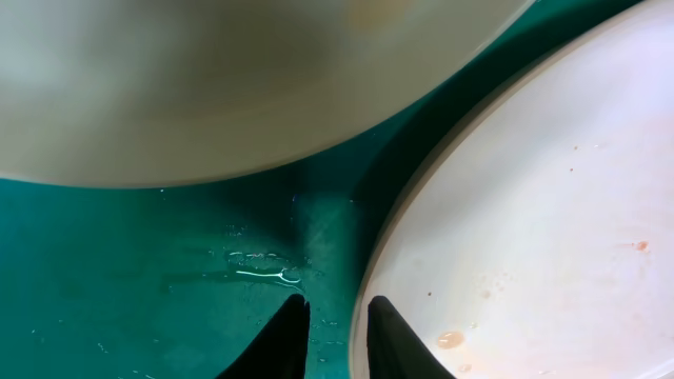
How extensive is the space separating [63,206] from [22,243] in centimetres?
1.8

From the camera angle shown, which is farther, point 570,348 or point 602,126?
point 570,348

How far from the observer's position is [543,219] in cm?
10.5

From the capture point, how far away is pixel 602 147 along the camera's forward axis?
0.317 ft

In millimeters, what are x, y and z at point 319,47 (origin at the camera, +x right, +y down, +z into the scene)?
(-4, -32, 77)

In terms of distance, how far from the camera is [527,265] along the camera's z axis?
4.38 inches

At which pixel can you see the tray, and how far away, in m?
(158, 262), 0.102 m

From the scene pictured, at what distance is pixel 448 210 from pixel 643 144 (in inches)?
2.36

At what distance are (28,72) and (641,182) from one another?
163 millimetres

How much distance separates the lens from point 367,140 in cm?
9.1

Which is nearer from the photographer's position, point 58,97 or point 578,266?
point 58,97

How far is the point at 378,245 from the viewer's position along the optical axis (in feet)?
0.34

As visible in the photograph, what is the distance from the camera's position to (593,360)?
134 mm

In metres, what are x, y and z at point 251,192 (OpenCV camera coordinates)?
(-0.024, 0.000, 0.096)

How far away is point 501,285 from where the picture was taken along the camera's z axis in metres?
0.11

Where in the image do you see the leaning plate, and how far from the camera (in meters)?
(242, 73), 0.079 meters

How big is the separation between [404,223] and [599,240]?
6.9cm

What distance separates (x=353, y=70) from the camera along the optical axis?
0.08m
